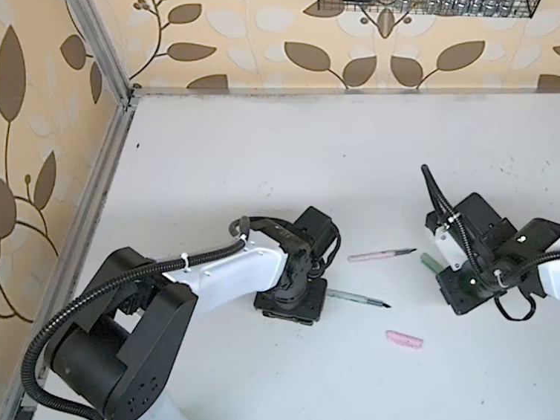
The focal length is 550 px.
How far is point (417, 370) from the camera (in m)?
0.86
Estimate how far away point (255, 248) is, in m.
0.62
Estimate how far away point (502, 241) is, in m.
0.68
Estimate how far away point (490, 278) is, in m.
0.64
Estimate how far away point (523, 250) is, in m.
0.62
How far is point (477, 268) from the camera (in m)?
0.68
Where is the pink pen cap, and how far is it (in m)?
(391, 337), 0.877 m
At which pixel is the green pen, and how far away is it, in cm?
(354, 298), 91.3 cm
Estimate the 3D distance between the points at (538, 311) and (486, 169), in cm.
43.4
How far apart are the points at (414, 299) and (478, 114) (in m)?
0.48
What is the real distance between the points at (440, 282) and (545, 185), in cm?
41.2
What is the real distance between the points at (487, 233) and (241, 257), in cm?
30.2
